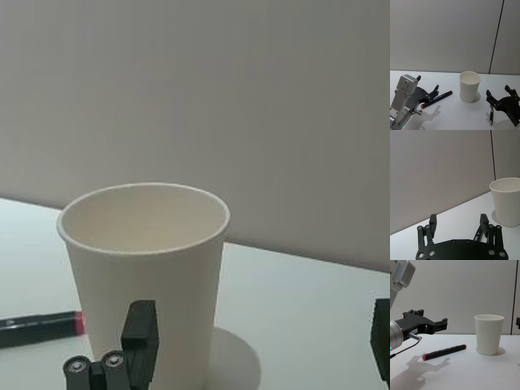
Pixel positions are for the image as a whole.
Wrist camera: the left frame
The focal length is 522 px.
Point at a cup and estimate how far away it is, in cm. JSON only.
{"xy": [146, 283], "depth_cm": 24.1}
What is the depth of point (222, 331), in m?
0.365
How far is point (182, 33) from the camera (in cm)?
42.6
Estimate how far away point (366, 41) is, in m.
0.379
